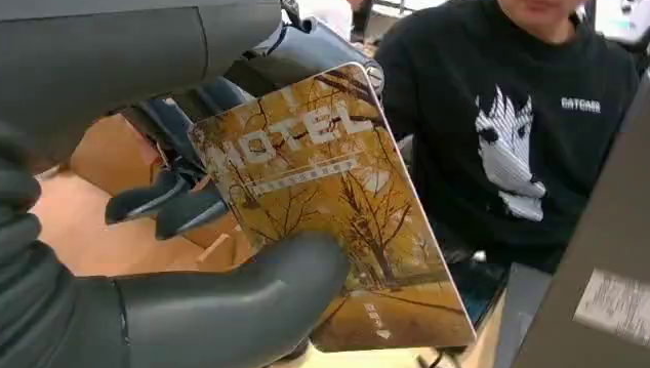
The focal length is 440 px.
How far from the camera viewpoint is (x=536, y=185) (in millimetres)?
480

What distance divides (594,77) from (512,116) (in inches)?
3.80

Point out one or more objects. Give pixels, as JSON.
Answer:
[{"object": "hotel key card", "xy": [334, 217]}]

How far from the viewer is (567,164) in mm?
469

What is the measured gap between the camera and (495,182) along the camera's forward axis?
19.40 inches

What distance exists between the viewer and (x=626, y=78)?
458mm

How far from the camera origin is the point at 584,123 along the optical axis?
0.460 m

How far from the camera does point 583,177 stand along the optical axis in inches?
18.82

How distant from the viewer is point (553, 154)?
0.469 meters

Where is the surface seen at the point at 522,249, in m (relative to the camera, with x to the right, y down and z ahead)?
(0.234, 0.078, 0.511)

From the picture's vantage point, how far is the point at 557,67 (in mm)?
451

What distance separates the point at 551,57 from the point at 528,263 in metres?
0.234

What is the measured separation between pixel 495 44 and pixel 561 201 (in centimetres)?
19.2

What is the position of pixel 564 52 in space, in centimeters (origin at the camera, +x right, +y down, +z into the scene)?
(25.4, -13.9, 44.7)

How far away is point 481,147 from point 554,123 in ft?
0.262
